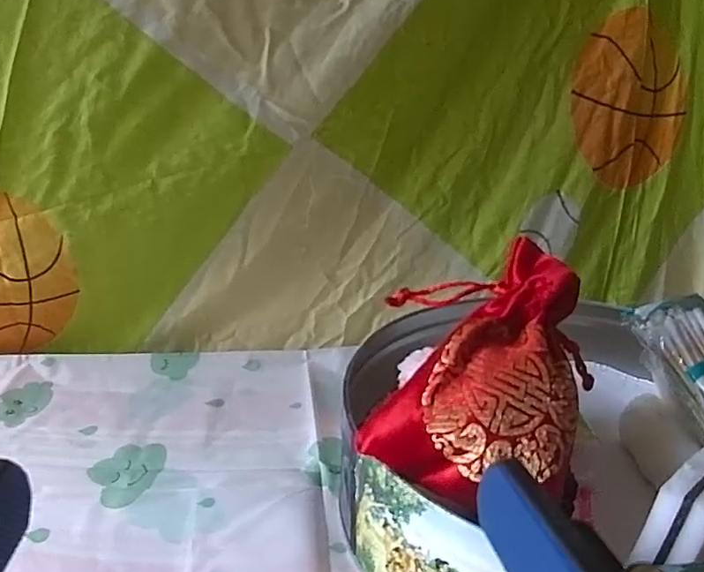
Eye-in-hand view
**Question:** From where the camera sits, does the spot at (380, 561) lie nearer than the spot at (661, 356)? Write 1 for yes and 0 for no.
**Answer:** 1

**Question:** distance camera the spot at (279, 45)
Use inches. No need to be exact.
**Answer:** about 14 in

**Question:** How much distance separates the camera from the spot at (433, 370)? Use inches. No need to be exact.
**Answer:** about 8 in

**Question:** Between the spot at (380, 561) and the spot at (466, 327), what's the distance? Use inches. No need to be exact.
**Answer:** about 4 in

**Question:** how far apart the spot at (608, 154) and the spot at (661, 356)
Use inches. No need to be exact.
**Answer:** about 9 in

